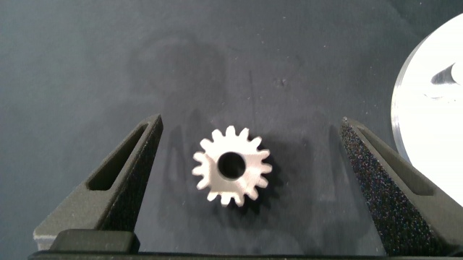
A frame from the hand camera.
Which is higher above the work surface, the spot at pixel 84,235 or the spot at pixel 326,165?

spot at pixel 84,235

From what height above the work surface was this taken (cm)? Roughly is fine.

15

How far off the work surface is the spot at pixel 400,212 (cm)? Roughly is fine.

7

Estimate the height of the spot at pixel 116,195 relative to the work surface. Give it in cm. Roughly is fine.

8

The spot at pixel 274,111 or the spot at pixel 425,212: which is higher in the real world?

spot at pixel 425,212

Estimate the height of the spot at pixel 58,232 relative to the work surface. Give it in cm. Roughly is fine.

9

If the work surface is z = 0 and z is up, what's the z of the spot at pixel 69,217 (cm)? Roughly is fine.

9

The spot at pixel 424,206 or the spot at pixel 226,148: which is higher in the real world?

spot at pixel 424,206

